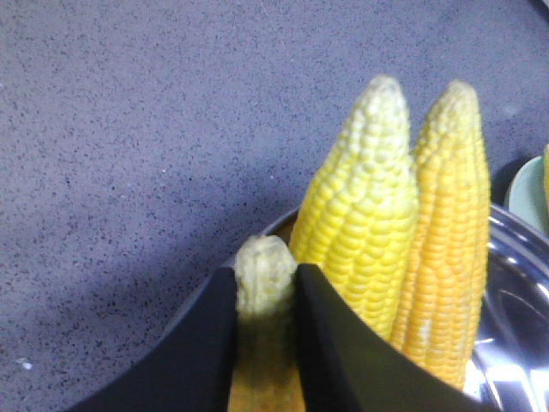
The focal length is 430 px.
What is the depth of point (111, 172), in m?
0.314
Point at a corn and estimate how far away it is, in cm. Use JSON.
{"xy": [355, 225], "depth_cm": 13.5}
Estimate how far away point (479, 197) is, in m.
0.173
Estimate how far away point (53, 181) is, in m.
0.298
